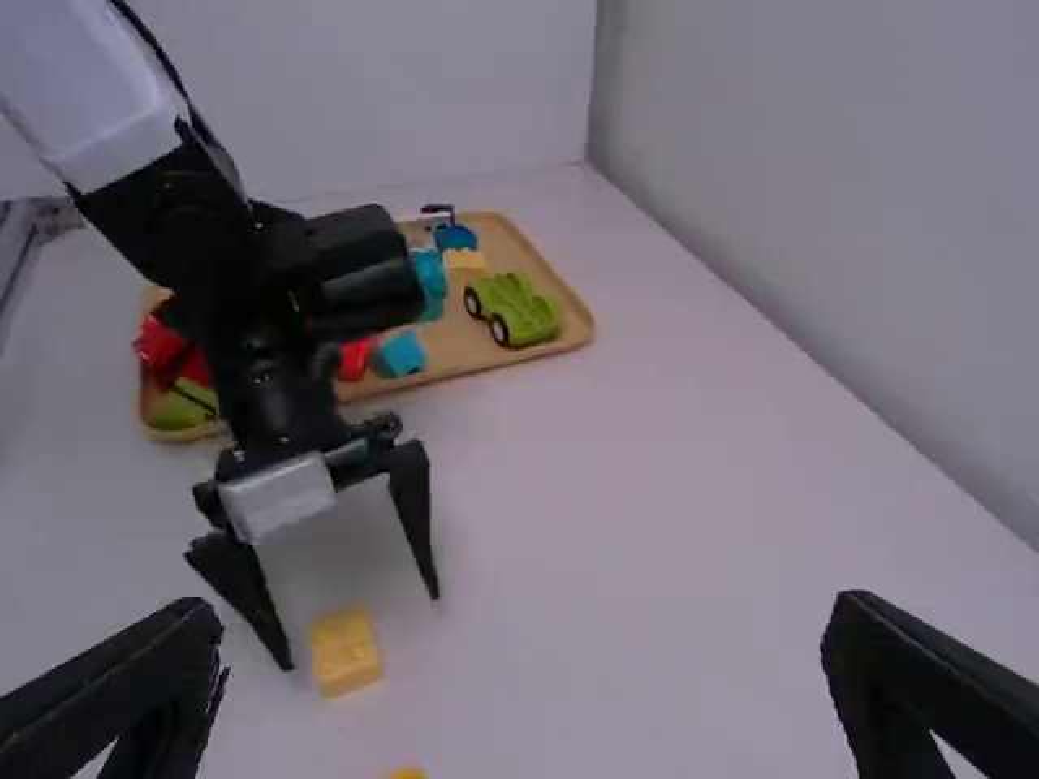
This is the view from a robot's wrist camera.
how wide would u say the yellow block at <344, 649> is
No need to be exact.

3 centimeters, roughly.

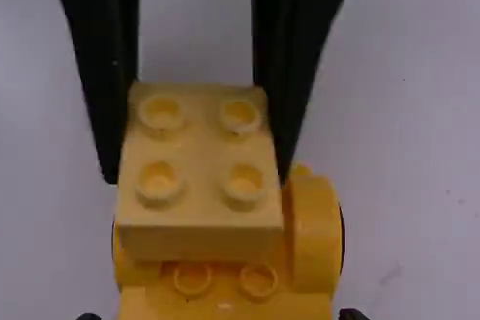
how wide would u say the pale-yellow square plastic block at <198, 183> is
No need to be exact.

3 centimeters, roughly.

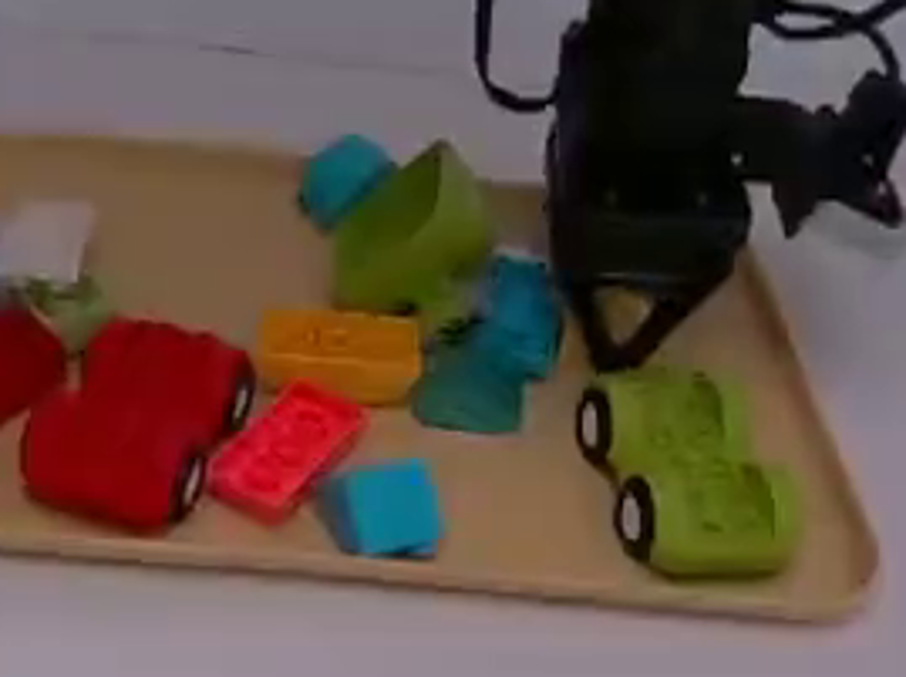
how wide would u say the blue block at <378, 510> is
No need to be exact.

4 centimeters, roughly.

